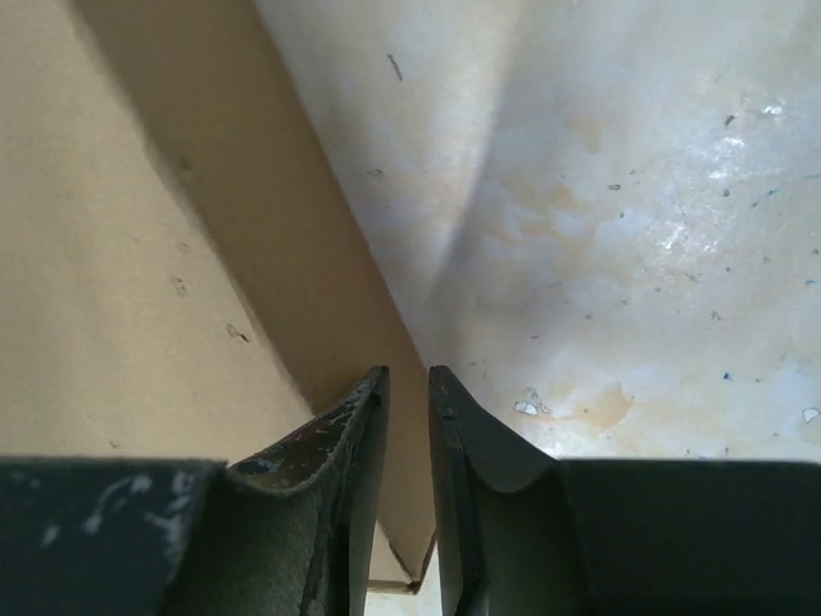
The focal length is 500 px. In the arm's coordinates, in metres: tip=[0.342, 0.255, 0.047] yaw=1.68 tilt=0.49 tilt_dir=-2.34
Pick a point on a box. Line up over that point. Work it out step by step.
Box: at (198, 300)
Where the gripper would land: (427, 329)
Offset right in the picture ~ -0.039 m
Offset up in the picture ~ 0.035 m
Picture right, in the arm's axes = (cos(yaw), sin(yaw)) = (cos(1.68), sin(1.68)) = (-0.109, 0.994)
Picture up, in the arm's axes = (-sin(yaw), cos(yaw)) = (-0.994, -0.109)
Move = offset right * picture right + offset up * picture up = -0.039 * (-0.109, 0.994) + 0.035 * (-0.994, -0.109) = (-0.031, -0.043) m
Target = tip + move = (0.342, 0.255) + (-0.031, -0.043) = (0.311, 0.212) m
Distance to move = sqrt((-0.031)**2 + (-0.043)**2) = 0.053 m
Already lined up (within 0.02 m)? 0.053 >= 0.02, so no
